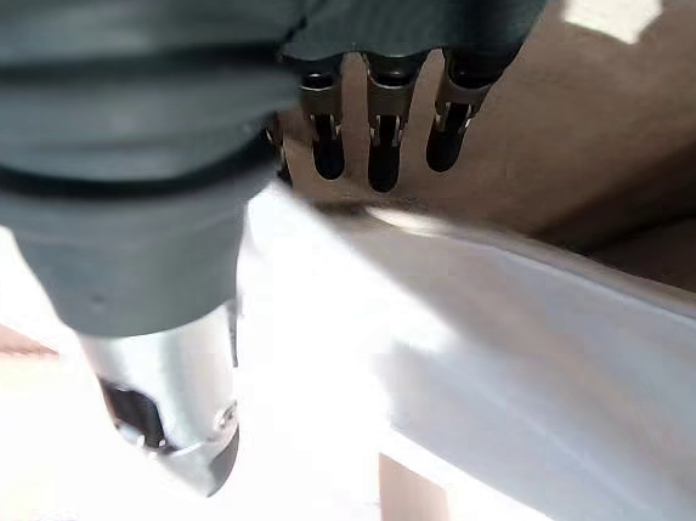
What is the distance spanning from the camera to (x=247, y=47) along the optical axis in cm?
6.1

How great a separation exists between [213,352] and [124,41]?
0.229ft

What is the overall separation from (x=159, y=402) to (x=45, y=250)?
49 millimetres

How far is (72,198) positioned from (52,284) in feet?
0.073

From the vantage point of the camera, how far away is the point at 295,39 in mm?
84

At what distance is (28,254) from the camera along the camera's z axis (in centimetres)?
6.8

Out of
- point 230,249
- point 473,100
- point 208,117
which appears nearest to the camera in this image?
point 208,117

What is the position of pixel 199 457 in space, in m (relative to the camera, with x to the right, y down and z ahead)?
(-0.045, 0.060, 0.114)

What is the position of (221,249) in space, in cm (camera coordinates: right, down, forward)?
(-2.7, -0.2, 8.1)

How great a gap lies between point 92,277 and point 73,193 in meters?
0.018

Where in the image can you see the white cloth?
(545,366)

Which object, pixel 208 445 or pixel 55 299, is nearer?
pixel 55 299

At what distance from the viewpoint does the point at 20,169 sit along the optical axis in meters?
0.059

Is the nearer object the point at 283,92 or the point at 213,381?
the point at 283,92

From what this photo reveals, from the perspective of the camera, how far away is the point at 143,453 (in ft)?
0.354

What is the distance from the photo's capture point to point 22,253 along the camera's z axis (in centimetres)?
6.9

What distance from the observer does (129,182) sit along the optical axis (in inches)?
2.41

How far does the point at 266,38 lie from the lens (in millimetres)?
64
